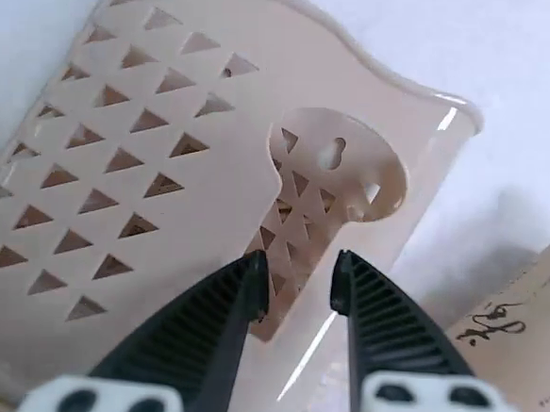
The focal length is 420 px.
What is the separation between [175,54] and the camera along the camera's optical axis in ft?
0.590

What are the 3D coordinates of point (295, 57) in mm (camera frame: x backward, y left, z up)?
(-171, -8, 60)

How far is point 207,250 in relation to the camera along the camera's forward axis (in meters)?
0.161

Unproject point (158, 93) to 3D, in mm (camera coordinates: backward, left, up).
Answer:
(-178, 48, 47)

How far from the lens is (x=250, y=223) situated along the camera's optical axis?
16.3 cm

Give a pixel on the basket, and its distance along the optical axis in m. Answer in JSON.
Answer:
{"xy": [169, 141], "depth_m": 0.172}

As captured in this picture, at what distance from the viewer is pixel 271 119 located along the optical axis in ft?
0.552

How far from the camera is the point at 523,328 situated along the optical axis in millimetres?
165

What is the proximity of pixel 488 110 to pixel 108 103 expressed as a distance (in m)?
0.184

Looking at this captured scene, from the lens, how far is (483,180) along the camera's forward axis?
21.7cm

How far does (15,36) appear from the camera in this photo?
0.224 meters

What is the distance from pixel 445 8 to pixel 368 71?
9.0cm

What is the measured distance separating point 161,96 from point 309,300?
10.2 cm

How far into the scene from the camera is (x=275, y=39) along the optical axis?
0.568ft

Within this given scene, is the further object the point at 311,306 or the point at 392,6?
the point at 392,6

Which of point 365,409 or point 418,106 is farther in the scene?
point 418,106

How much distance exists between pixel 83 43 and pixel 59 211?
0.249ft

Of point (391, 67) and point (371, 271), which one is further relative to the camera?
point (391, 67)
